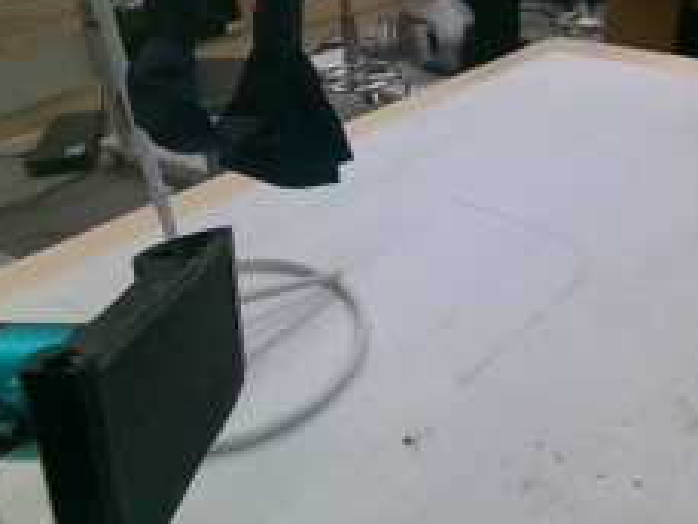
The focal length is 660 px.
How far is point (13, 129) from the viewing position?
2423mm

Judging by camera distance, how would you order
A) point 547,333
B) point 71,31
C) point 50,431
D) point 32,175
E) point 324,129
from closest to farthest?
point 50,431, point 324,129, point 547,333, point 71,31, point 32,175

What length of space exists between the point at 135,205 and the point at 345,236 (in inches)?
63.84

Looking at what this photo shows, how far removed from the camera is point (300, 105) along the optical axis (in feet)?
0.770

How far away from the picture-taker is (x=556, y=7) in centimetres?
333.3

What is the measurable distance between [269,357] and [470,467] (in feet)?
0.374

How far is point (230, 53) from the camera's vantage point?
2864 millimetres

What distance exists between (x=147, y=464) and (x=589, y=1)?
3739 millimetres

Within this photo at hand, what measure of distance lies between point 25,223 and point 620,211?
1814mm

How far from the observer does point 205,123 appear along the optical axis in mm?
198

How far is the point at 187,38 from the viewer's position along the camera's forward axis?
0.572 feet

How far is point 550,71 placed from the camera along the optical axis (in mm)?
621

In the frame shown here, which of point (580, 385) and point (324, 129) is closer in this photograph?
point (324, 129)

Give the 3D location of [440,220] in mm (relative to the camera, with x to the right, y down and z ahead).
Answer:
(58, -26, 409)

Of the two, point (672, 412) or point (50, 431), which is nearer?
point (50, 431)

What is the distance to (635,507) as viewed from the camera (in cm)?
22.8

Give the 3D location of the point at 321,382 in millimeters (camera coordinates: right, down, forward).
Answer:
(-11, 54, 304)

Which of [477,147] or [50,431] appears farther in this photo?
[477,147]

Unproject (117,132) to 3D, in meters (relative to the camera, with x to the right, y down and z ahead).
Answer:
(-0.697, -0.399, 2.115)

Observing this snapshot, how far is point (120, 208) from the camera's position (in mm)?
1900

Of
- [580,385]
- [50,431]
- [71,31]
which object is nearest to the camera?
[50,431]

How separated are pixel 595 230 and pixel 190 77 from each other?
277mm

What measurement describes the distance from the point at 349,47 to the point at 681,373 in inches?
82.51
